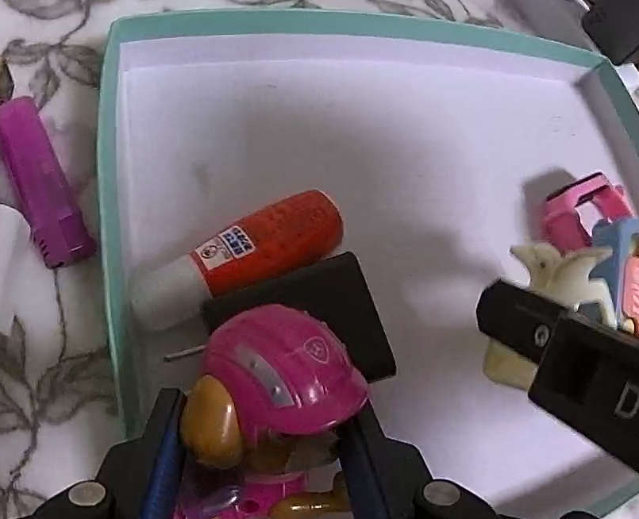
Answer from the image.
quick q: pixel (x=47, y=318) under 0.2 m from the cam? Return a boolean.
True

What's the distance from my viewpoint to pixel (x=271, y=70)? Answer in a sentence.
It's 0.214 m away.

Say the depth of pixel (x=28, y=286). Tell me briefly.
Somewhere near 0.156 m.

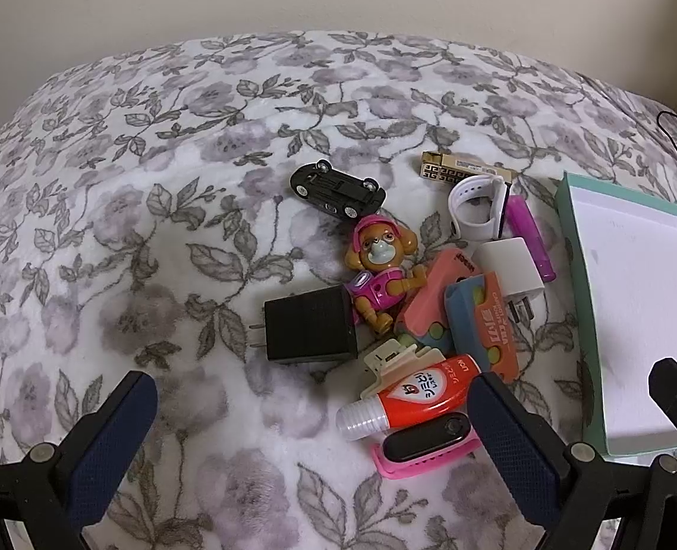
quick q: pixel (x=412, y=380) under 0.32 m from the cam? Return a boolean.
True

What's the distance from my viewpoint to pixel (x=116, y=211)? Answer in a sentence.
It's 0.303 m away.

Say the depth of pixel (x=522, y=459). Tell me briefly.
Somewhere near 0.076 m.

